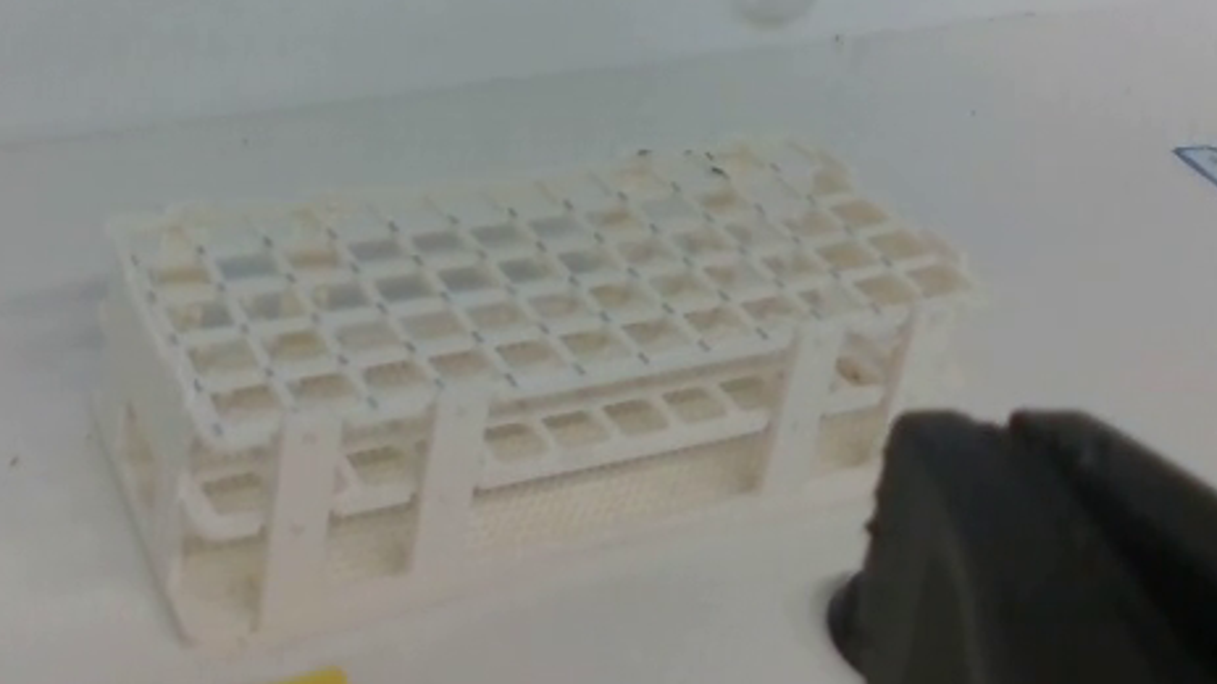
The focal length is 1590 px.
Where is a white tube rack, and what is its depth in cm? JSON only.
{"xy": [390, 435], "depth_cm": 40.5}
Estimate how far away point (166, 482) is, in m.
0.401
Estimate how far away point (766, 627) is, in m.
0.428
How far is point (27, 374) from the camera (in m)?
0.498
